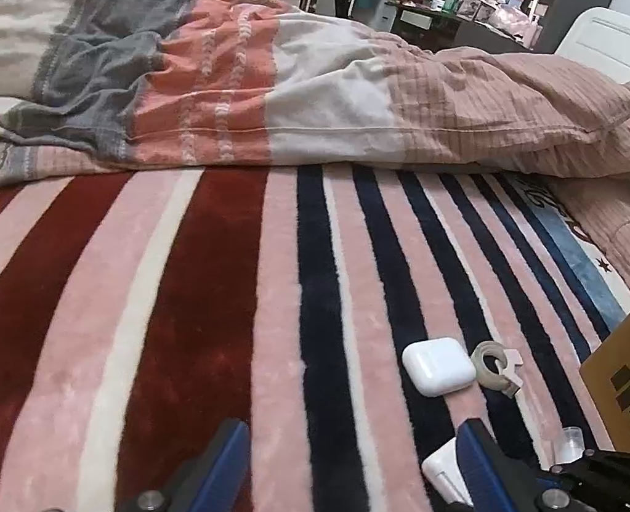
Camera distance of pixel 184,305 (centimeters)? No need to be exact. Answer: Around 25 cm.
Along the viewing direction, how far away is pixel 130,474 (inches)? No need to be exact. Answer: Around 6 in.
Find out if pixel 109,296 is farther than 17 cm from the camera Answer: Yes.
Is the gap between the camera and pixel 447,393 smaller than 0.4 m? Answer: Yes.
